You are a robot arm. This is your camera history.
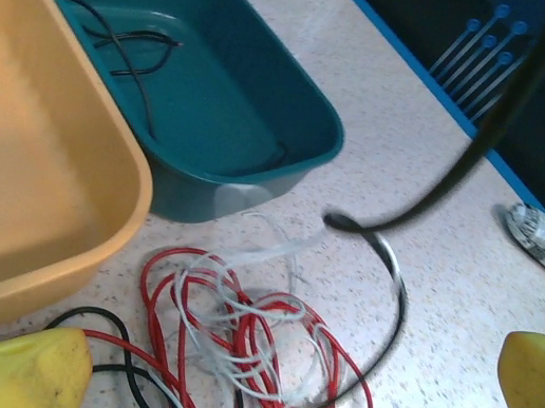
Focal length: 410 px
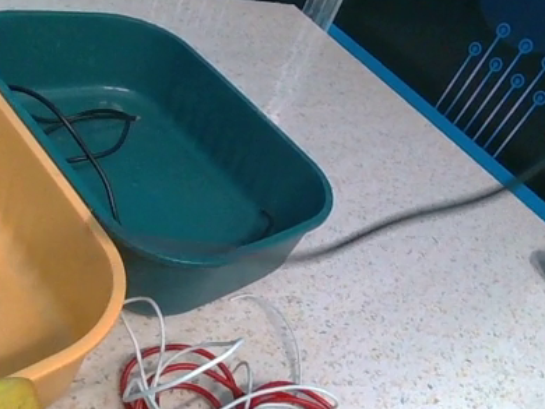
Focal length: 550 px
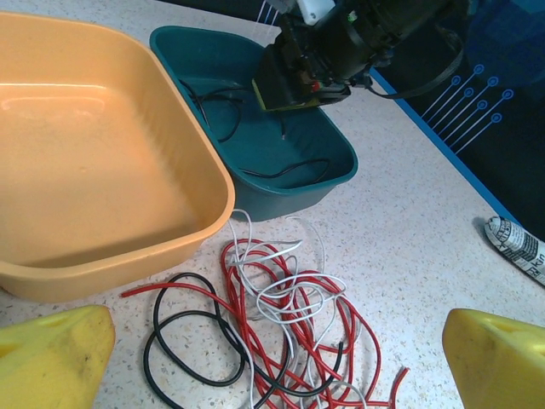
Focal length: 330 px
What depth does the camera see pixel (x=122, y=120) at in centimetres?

33.1 cm.

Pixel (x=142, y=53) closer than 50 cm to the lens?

Yes.

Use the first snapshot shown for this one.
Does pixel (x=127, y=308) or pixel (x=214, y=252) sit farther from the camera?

Pixel (x=214, y=252).

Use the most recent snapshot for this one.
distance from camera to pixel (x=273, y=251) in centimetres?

31.4 cm.

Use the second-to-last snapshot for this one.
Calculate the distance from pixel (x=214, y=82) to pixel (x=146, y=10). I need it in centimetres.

25.2 cm.

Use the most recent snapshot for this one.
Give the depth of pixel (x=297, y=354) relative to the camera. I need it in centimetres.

25.9 cm.

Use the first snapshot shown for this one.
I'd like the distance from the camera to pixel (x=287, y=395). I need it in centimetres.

23.8 cm.

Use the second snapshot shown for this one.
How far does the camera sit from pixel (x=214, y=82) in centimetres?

42.2 cm.

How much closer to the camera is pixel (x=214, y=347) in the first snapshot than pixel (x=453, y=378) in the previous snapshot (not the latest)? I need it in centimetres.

13.1 cm.

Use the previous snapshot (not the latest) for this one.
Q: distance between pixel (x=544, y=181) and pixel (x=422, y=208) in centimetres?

24.5 cm.

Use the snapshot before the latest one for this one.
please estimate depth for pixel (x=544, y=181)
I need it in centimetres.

66.6 cm.

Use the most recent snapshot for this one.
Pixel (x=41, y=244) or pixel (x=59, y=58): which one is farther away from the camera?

Pixel (x=59, y=58).

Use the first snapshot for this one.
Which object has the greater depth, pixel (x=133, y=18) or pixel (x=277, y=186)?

Pixel (x=133, y=18).

